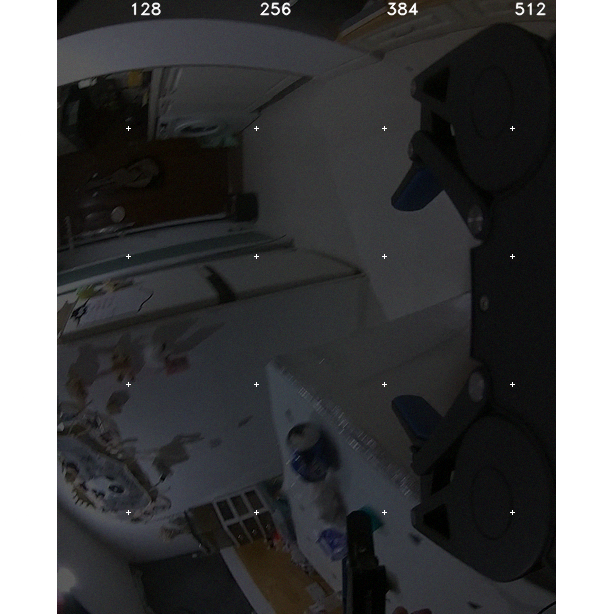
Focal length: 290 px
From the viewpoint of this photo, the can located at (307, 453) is thirty-eight centimetres away.
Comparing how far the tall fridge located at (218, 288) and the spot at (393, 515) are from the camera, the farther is the tall fridge located at (218, 288).
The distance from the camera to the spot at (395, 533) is thirty centimetres.
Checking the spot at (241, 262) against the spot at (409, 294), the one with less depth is the spot at (409, 294).
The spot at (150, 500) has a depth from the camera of one hundred centimetres.
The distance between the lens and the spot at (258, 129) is two hundred two centimetres.
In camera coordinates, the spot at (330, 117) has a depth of one hundred thirty centimetres.
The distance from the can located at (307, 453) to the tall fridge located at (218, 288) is eighty-eight centimetres.
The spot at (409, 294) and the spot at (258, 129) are one hundred eighty-six centimetres apart.
